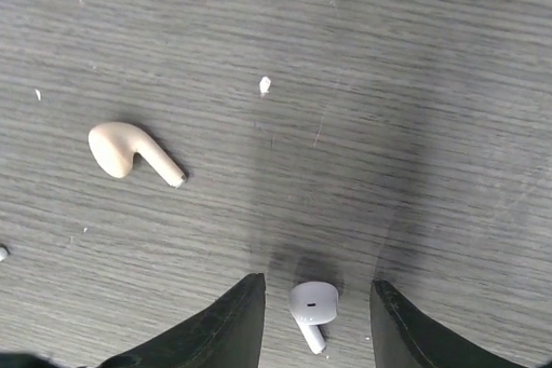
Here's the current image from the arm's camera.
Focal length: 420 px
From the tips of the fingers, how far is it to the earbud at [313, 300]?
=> 3 mm
